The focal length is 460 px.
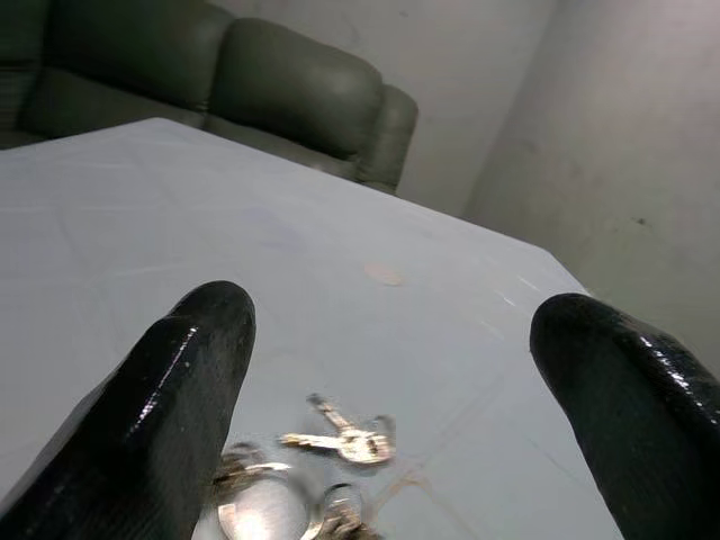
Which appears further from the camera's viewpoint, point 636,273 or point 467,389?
point 636,273

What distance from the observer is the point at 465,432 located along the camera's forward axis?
0.284 meters

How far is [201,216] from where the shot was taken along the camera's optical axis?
0.451 metres

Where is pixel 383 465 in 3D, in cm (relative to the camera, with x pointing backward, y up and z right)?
(-23.5, -10.0, 0.8)

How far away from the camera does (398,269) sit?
516 millimetres

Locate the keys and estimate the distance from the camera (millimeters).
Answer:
[360, 448], 239 millimeters

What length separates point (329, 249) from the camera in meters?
0.495

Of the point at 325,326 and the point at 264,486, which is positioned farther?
the point at 325,326

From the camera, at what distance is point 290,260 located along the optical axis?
0.432m

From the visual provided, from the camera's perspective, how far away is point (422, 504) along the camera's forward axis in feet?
0.723

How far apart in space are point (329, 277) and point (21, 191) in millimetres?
260

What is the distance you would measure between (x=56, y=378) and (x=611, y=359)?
23.2 cm

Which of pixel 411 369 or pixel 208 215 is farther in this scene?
pixel 208 215

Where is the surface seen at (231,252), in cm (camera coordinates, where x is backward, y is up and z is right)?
(-40.2, 1.5, -11.9)

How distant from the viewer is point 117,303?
0.279m

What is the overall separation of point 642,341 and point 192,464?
0.072 metres

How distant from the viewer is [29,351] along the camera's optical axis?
0.221 metres

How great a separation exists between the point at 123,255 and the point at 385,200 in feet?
1.751
